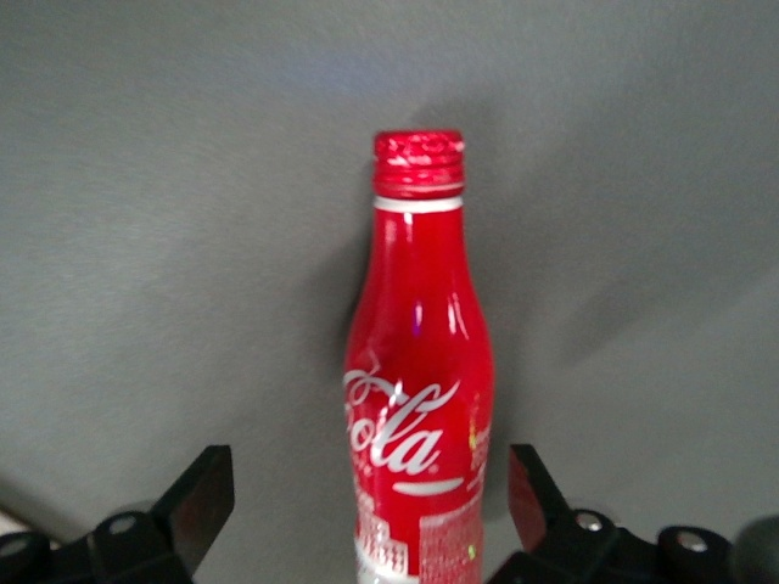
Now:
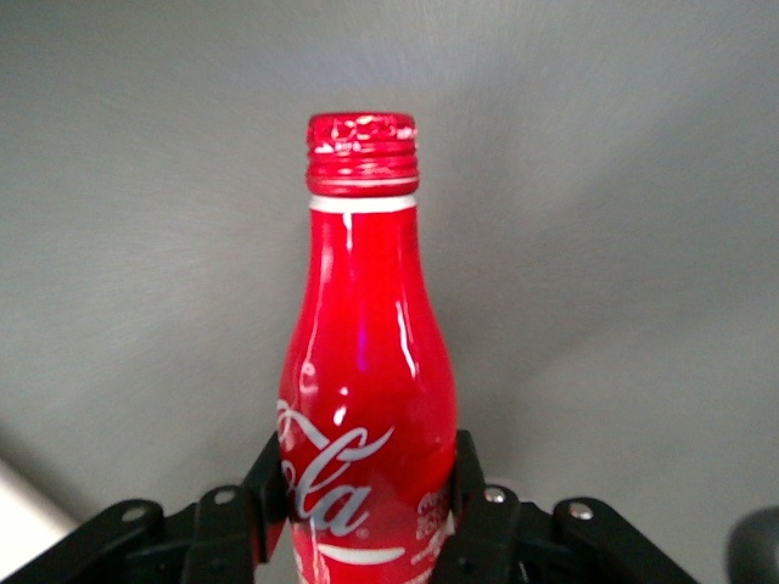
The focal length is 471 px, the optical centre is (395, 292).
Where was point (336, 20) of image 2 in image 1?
out of view
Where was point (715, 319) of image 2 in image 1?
[744, 293]
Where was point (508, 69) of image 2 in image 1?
[488, 18]
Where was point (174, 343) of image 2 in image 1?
[137, 370]
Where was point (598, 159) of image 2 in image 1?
[604, 120]
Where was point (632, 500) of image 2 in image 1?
[654, 489]
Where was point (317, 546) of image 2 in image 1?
moved
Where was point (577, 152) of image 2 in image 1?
[578, 113]
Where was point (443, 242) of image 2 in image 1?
hidden
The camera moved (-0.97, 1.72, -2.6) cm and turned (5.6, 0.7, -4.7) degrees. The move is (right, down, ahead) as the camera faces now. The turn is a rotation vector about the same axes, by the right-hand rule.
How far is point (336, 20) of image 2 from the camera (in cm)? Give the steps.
In image 1: out of view, so can't triangulate
Depth by eye ≈ 17.3 cm
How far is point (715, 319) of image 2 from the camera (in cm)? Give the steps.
In image 1: (744, 293)
Lens distortion: small
With the camera's turn undone = (744, 293) rotated by (-5.6, -0.7, 4.7) degrees = (735, 367)
Shift in y = 367 - 319 = 48 px
Pixels from centre = 367 - 292 = 75 px
Depth = (focal length * move down - pixels from centre * move ahead) / shift = (471 * 1.72 - 75 * (-2.6)) / 48 = (810.12 - (-195)) / 48 = 1005.12 / 48 = 20.9 cm
